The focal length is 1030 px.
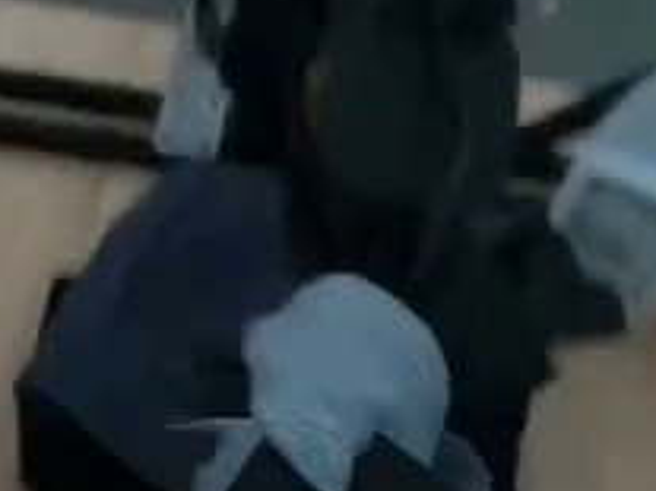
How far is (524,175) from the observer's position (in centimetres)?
80.2

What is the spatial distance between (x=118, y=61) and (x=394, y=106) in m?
0.614

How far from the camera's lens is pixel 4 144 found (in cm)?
80.4

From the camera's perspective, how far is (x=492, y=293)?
0.348 m

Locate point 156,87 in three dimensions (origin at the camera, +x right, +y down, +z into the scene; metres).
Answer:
(-0.148, -0.135, 0.876)

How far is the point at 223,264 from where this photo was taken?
0.662 m

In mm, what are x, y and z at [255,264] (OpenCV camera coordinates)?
(-49, 13, 669)

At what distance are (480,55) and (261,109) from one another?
45.7cm

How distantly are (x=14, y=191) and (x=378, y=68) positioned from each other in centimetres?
52.2

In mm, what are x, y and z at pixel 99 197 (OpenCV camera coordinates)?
(-177, -36, 783)

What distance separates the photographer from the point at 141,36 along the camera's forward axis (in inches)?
36.09

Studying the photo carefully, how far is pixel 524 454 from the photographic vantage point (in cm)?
69.4

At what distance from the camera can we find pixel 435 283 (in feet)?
1.127

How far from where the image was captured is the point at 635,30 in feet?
8.373

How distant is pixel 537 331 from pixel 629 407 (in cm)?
41.1

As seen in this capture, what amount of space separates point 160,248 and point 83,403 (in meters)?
0.123

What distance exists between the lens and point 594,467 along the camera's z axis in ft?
2.280
